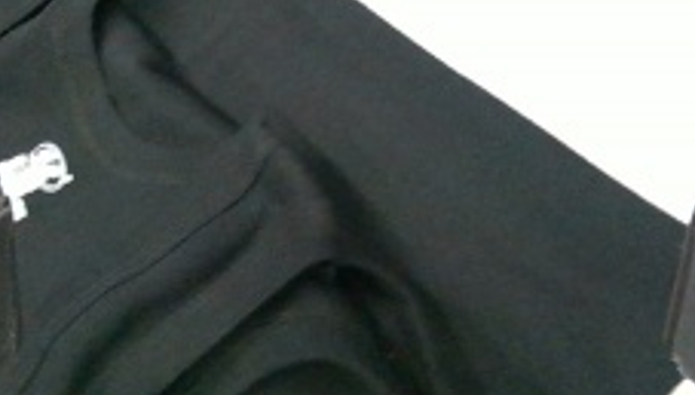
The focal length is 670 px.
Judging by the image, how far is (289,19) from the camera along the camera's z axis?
0.243m

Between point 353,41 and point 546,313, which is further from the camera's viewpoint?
point 353,41

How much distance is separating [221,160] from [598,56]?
0.404 ft

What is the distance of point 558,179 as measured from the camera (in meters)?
0.198

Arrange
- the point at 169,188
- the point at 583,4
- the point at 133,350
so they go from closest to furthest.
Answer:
the point at 133,350 → the point at 169,188 → the point at 583,4

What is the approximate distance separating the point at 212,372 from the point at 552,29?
0.502 feet

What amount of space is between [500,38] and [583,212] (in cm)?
6.8

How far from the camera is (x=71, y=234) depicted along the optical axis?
209mm

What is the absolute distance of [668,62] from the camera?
212 mm

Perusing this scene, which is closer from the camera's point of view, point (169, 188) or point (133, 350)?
point (133, 350)

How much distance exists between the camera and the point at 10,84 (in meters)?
0.233

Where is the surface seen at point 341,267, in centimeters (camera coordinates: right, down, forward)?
(-0.2, 1.9, 18.2)

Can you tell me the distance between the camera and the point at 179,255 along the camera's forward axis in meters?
0.184

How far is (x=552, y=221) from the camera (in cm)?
19.3

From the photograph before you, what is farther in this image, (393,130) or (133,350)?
(393,130)

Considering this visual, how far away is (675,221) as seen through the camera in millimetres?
187

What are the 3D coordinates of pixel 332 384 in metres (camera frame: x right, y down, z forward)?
(-0.005, 0.052, 0.188)

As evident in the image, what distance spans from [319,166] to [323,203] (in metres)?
0.035

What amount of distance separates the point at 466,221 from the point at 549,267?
0.025m

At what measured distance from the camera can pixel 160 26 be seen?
25.7cm

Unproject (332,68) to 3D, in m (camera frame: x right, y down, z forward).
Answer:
(-0.006, -0.045, 0.230)

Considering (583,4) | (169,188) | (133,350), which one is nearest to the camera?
(133,350)
